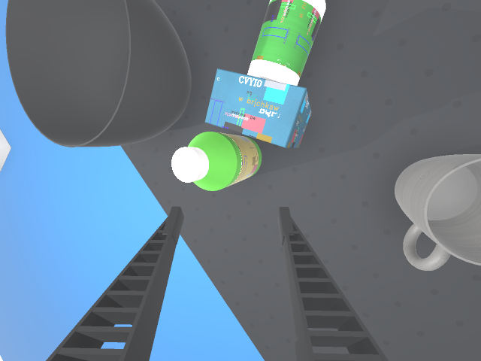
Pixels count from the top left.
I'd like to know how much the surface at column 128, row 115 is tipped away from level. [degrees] about 89 deg
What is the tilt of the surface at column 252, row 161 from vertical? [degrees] about 0 deg
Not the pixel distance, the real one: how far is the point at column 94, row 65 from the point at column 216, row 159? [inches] about 11.8 in
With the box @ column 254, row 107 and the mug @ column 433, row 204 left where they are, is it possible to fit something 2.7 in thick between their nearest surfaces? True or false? true
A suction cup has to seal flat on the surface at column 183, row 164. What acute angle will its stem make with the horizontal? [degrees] about 90 deg
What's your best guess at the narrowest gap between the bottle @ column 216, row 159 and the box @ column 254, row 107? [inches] about 0.3 in
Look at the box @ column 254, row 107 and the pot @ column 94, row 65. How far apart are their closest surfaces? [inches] about 3.0 in
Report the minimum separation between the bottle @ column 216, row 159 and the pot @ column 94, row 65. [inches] about 2.4 in
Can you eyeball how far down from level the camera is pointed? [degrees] about 67 deg
